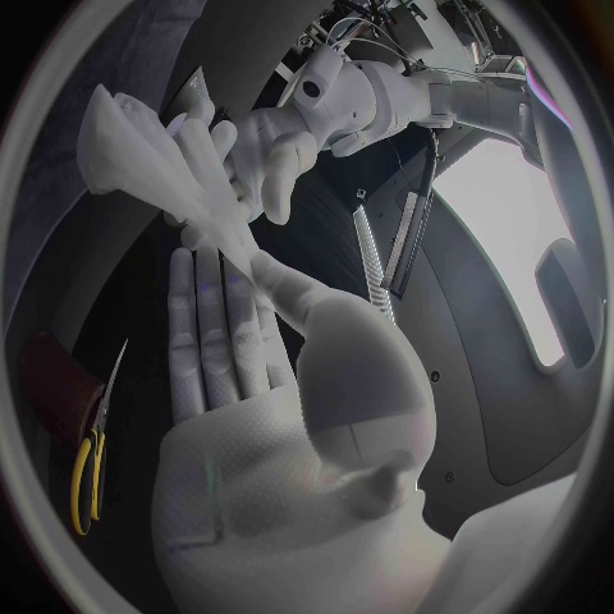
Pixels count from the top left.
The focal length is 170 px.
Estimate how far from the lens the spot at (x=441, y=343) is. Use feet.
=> 3.6 ft
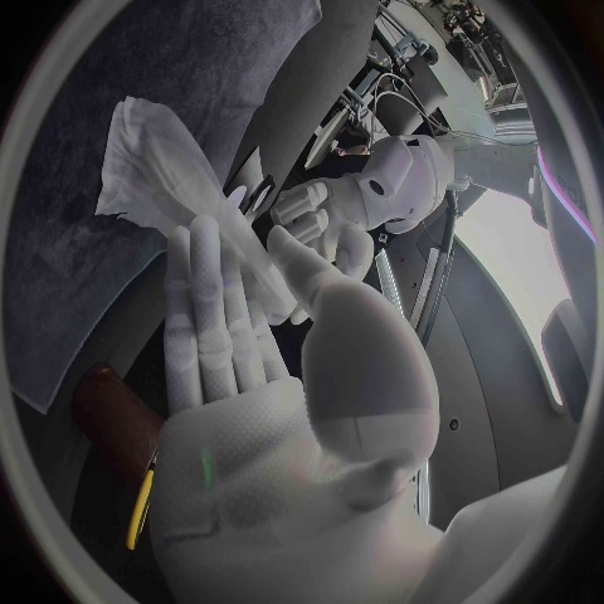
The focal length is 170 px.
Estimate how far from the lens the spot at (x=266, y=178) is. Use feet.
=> 1.3 ft
